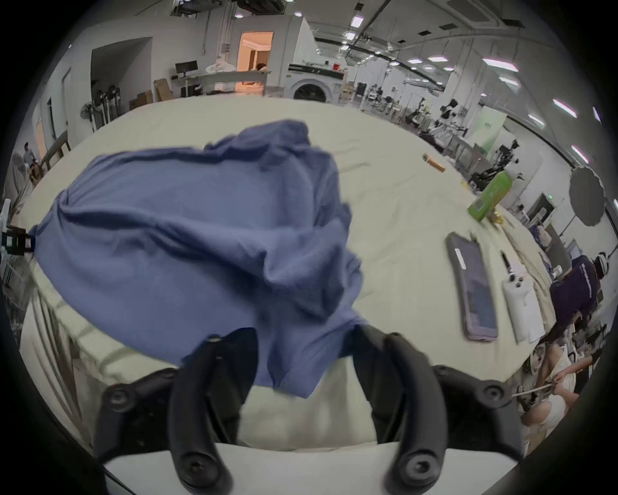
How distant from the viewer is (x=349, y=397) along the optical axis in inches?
4.27

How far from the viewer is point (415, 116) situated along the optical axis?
5.385 meters

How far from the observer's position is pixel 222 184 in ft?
0.688

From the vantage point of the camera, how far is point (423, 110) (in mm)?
5068

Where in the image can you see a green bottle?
(491, 197)

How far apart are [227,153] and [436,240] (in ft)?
1.118

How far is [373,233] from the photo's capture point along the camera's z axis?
20.5 centimetres

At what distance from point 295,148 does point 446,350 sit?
313 mm

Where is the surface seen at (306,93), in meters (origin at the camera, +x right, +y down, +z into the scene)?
(-0.026, -1.688, 1.539)

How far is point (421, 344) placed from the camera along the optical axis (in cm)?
13.4

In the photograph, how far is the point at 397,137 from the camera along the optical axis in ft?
2.014

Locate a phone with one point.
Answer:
(473,284)

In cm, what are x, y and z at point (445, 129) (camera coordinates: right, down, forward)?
(333.2, -288.8, 300.0)

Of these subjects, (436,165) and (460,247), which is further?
(436,165)

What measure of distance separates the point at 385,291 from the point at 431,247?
11.5 cm

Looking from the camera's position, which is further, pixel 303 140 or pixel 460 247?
pixel 303 140

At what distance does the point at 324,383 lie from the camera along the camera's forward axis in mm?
115

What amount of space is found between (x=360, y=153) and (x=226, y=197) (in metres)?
0.300
